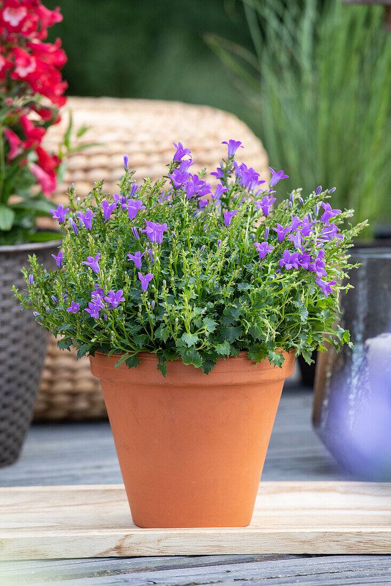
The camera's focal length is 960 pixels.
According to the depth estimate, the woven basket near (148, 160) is 94.9 centimeters from the camera.
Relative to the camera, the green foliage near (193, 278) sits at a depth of 58.7 centimeters.
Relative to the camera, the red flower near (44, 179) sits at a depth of 83.0 centimeters.
